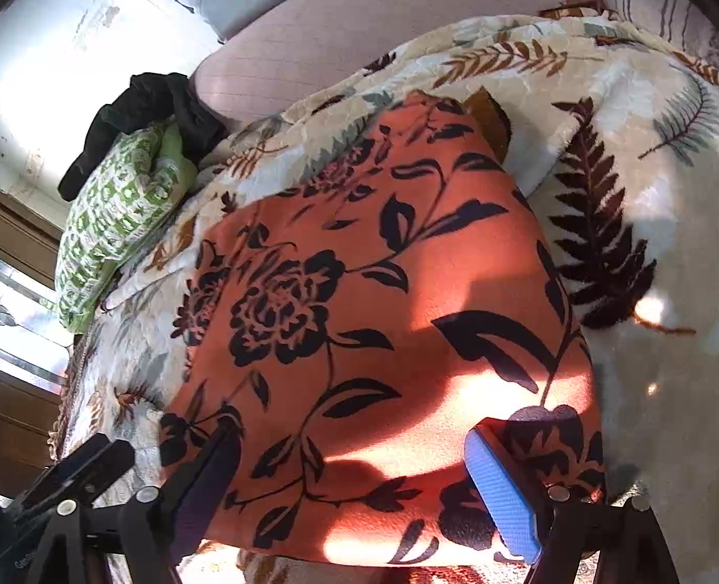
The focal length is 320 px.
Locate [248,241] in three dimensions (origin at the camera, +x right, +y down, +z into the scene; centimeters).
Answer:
(-8.1, -3.9, 22.4)

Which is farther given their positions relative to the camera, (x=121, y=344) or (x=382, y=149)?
(x=121, y=344)

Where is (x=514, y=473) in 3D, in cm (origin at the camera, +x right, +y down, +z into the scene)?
(4.2, 4.7, 6.8)

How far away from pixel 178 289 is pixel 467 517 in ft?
1.308

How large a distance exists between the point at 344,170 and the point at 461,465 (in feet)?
0.669

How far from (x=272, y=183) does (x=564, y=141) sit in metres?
0.303

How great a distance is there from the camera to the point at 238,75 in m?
0.411

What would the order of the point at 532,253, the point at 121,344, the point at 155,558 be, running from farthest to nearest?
the point at 121,344 → the point at 532,253 → the point at 155,558

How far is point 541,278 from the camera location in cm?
10.1

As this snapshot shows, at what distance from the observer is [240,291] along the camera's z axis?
0.631 feet

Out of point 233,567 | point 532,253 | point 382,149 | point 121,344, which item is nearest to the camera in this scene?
point 532,253

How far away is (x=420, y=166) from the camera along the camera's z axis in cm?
15.9

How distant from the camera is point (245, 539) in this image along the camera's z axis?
0.107 metres

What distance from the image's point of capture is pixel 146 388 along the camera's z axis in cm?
29.7

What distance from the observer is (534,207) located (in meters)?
0.175

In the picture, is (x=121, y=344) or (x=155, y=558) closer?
(x=155, y=558)

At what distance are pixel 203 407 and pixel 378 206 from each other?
0.145m

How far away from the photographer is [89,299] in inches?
19.85

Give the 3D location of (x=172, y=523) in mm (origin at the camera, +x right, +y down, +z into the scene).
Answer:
(-46, 55, 53)

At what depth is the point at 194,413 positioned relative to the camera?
0.500 feet

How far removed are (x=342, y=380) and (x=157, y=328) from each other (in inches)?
13.11

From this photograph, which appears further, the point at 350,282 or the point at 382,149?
the point at 382,149

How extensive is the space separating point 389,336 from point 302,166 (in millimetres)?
278
